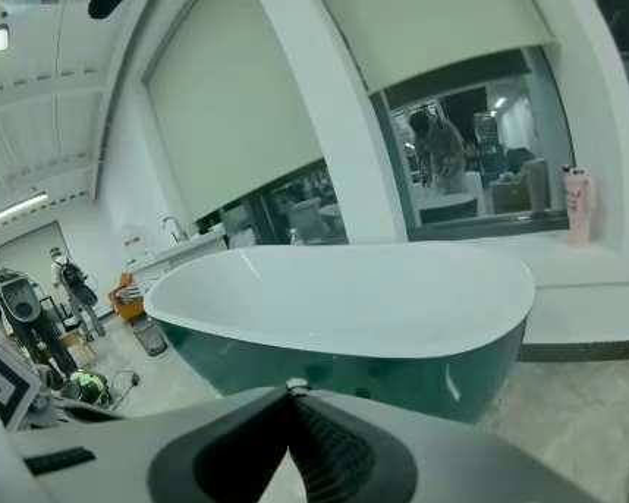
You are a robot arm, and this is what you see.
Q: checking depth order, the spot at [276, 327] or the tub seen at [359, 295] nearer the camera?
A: Closer: the tub seen at [359, 295]
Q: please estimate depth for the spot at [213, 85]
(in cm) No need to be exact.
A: It's roughly 119 cm from the lens.
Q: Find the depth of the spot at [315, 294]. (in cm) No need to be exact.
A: The spot at [315, 294] sits about 99 cm away.
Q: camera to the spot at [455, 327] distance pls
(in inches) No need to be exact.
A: Maybe 24 in.
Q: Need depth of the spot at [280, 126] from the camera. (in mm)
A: 1077 mm from the camera.
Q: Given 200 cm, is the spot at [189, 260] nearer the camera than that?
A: Yes
